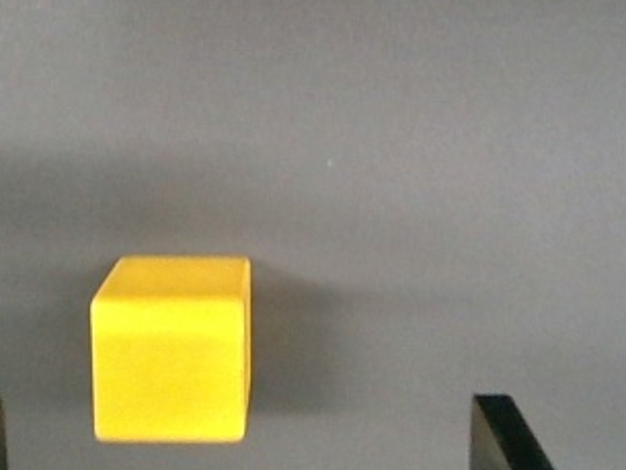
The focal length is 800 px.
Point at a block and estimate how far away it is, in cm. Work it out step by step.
Location: (169, 351)
Endpoints: (91, 349), (251, 349)
Span in the image = 251 − 91 = 160 px
True span ≈ 5.1 cm
Distance from the camera = focal length × true span / span in the image = 800 × 5.1 / 160 = 25.5 cm
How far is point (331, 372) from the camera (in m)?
0.311
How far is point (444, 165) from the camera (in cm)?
30.0
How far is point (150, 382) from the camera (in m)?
0.256
